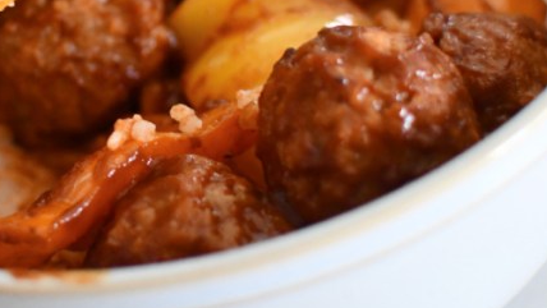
(1) open gripper how much for the glazed meatball at (359, 119)? A rough figure will do.
Solution: 3 cm
(2) Estimate the camera's range to the bowl rim at (298, 244). A rough figure will do.
Solution: 25 cm
(3) Work out how far the glazed meatball at (359, 119) is from the camera's viewpoint. A rough figure will do.
Solution: 27 cm
